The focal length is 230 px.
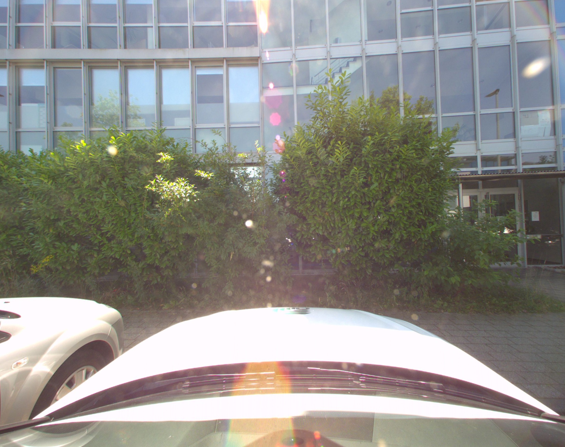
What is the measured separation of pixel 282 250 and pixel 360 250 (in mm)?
1398

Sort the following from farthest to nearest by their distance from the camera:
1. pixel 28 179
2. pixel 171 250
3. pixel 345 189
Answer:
pixel 28 179 > pixel 171 250 > pixel 345 189

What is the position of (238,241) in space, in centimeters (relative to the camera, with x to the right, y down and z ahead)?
(-68, 27, 361)

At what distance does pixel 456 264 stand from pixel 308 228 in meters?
2.83

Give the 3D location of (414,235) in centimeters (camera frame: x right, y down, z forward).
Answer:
(218, 20, 378)

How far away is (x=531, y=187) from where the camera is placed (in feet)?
26.8

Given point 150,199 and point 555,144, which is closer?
point 150,199

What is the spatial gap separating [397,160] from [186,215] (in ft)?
10.9

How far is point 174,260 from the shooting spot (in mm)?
4193

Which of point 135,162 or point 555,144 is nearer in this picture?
point 135,162

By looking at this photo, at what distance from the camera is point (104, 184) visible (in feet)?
13.4

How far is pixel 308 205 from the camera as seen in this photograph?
12.8 feet

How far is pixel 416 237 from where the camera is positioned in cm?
397

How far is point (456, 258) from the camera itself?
4343mm

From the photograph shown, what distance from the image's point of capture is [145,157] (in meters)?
4.05

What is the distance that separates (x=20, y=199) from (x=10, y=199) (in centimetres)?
15

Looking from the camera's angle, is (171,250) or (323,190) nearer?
(323,190)

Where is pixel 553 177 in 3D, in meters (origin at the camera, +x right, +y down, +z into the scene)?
(8.60, -1.44, 7.13)

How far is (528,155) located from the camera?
25.3ft

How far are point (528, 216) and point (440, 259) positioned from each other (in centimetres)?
645

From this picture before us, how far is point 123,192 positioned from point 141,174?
17.2 inches

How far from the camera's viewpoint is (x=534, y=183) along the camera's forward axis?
317 inches

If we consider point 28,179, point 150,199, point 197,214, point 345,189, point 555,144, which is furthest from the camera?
point 555,144
